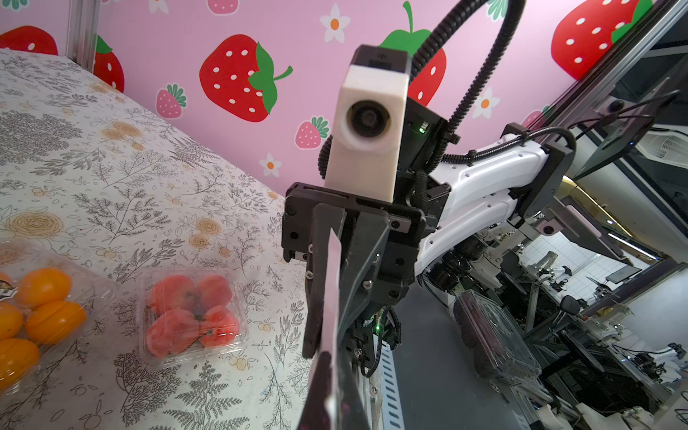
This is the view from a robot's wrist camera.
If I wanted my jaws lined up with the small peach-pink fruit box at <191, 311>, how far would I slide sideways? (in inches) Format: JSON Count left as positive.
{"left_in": 5.8}
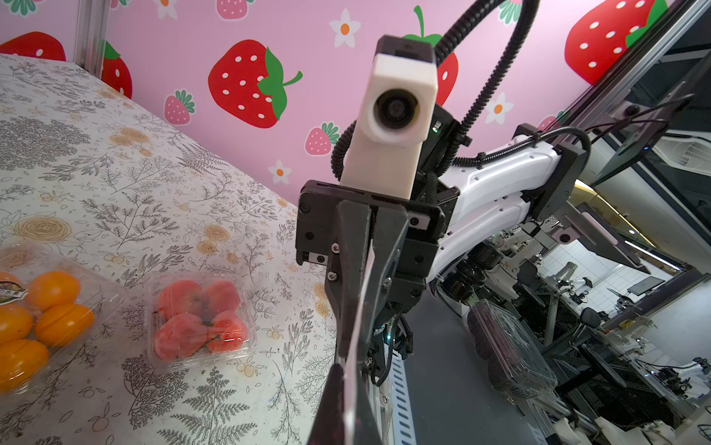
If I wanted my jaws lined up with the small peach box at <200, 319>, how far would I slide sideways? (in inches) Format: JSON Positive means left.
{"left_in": 5.8}
